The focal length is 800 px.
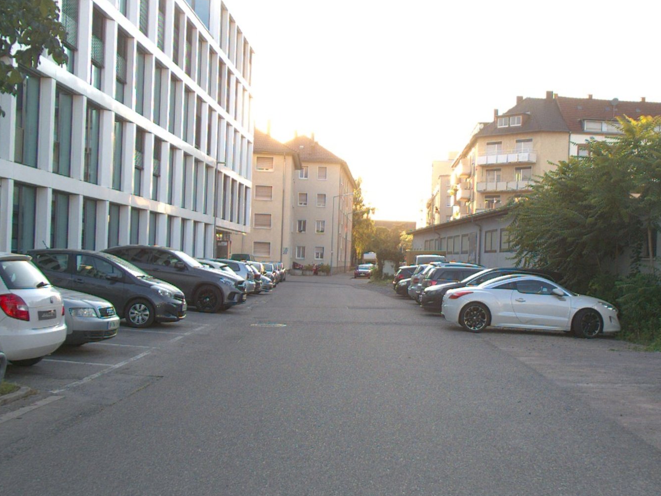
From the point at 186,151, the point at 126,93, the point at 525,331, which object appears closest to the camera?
the point at 525,331

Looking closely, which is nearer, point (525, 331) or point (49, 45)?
point (49, 45)

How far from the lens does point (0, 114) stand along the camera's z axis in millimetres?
9158

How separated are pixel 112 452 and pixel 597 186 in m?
15.4

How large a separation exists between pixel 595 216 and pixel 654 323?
12.9 feet

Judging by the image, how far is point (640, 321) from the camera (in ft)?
60.5

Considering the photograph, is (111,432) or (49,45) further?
(49,45)

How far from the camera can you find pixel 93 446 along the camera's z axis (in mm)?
6710

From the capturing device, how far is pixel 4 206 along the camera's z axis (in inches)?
955

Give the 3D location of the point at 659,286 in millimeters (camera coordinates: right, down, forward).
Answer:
(7641, 843, 18077)

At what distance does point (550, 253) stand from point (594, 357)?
1103 centimetres

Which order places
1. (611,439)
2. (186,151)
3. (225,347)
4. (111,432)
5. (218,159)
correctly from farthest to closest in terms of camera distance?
(218,159), (186,151), (225,347), (111,432), (611,439)

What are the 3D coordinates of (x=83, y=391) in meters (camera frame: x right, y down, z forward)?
(-2.78, 1.55, 9.28)

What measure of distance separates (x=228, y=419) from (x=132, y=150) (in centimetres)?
2898

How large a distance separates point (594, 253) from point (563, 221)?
3.36 meters

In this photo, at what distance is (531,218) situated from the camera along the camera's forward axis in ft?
88.6

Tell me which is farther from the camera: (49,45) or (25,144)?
(25,144)

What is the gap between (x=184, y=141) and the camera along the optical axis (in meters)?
45.7

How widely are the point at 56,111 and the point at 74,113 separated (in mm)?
2385

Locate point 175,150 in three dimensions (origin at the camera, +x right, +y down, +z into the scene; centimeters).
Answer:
(-812, -489, 4309)

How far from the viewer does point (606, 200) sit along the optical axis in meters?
19.2

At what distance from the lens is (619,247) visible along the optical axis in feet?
70.6

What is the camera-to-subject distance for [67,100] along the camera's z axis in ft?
97.5
